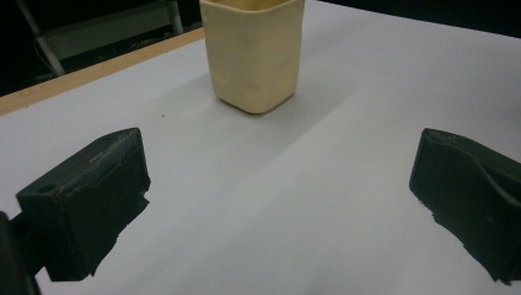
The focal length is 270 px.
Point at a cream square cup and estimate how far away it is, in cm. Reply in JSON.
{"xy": [252, 27], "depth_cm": 22.9}
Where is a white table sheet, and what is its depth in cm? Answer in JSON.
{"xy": [284, 213], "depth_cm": 20.7}
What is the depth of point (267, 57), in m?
0.250
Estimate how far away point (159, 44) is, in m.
0.500
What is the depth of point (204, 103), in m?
0.319
